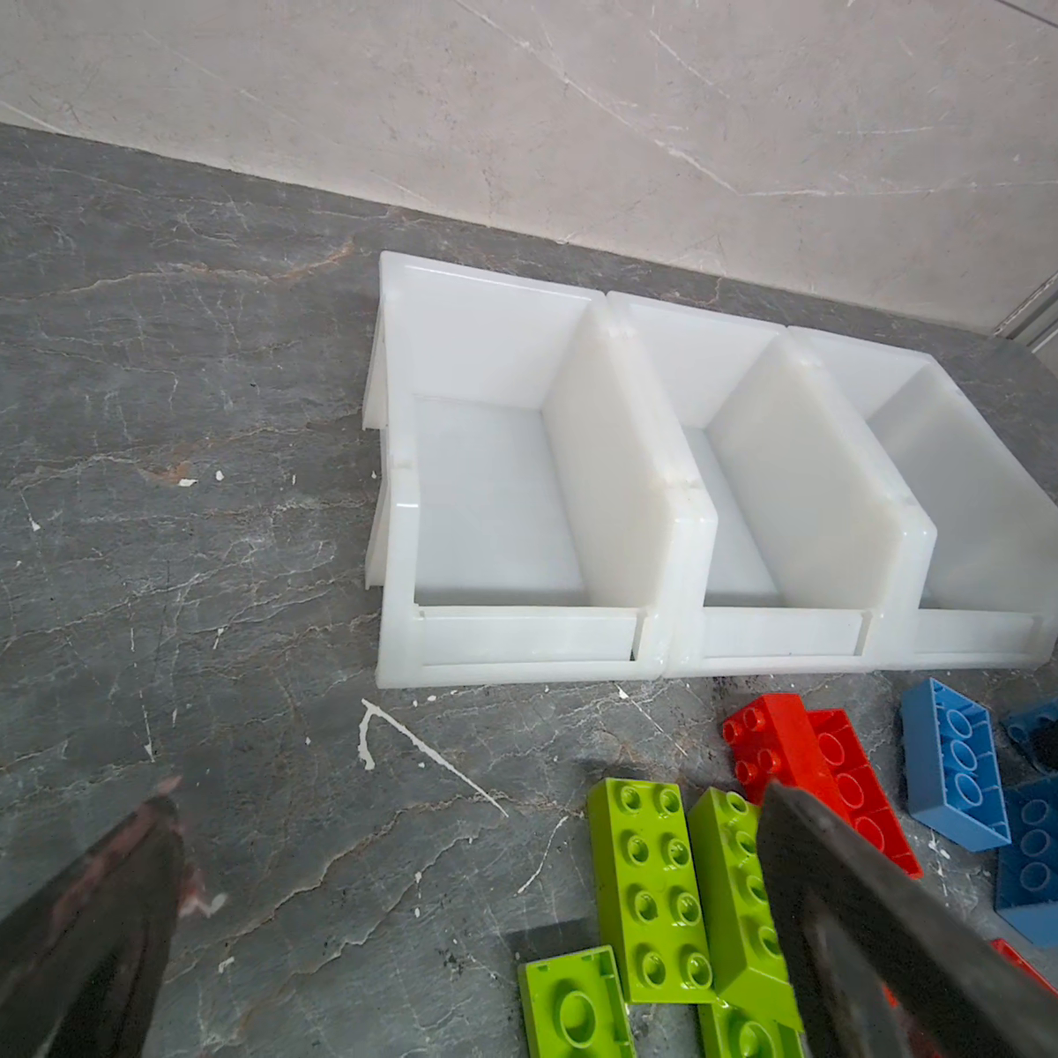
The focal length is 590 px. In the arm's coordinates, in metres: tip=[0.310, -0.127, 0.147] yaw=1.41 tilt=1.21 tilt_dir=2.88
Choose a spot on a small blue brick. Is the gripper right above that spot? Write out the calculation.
Small blue brick: pixel (958, 806)
Spot straight below the gripper: (366, 960)
Error right in the picture: about 0.256 m
Error up in the picture: about 0.055 m
Picture right, in the arm's axes = (cos(yaw), sin(yaw)) = (cos(1.41), sin(1.41)) = (0.160, 0.987)
Picture up, in the arm's axes = (-sin(yaw), cos(yaw)) = (-0.987, 0.160)
Move = error right * picture right + error up * picture up = 0.256 * (0.160, 0.987) + 0.055 * (-0.987, 0.160) = (-0.013, 0.261) m
Target = tip + move = (0.310, -0.127) + (-0.013, 0.261) = (0.297, 0.134) m
Length of the move = sqrt((-0.013)^2 + 0.261^2) = 0.261 m
Lined up (within 0.02 m)? 0.261 >= 0.02, so no
